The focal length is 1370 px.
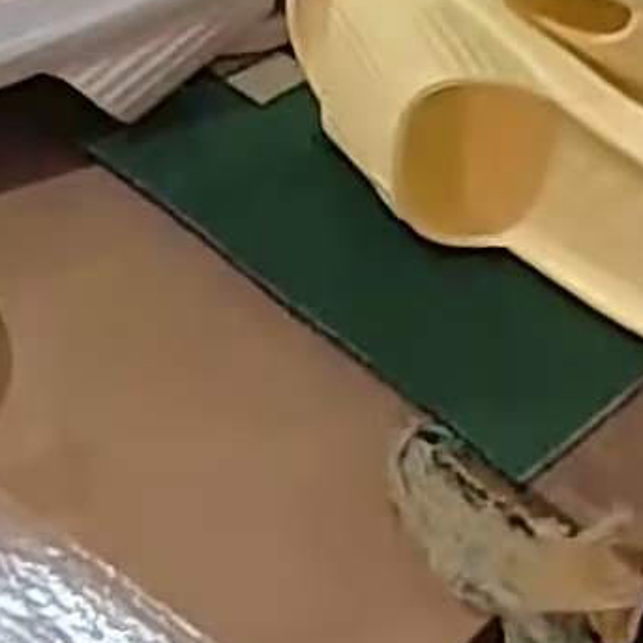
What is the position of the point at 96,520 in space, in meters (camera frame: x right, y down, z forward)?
(-0.087, 0.077, 0.523)

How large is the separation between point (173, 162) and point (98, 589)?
0.25 metres

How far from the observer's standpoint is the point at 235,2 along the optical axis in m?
0.65

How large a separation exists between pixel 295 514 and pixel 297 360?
0.239 ft

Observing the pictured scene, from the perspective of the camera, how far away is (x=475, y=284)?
645 millimetres

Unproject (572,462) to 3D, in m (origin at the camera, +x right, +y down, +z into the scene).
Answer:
(0.097, 0.055, 0.549)

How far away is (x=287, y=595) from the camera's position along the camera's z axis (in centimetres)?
50.6

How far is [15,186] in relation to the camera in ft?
2.13

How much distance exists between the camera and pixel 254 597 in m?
0.51

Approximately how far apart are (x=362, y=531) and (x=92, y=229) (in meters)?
0.20

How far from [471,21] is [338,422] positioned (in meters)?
0.17

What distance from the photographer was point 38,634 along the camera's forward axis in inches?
19.15

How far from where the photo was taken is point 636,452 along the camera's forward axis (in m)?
0.54

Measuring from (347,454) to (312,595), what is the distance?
61 mm

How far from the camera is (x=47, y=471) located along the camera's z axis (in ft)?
1.76

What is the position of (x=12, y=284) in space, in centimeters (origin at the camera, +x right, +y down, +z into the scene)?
(-14.0, -1.7, 60.9)

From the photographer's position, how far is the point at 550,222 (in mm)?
594
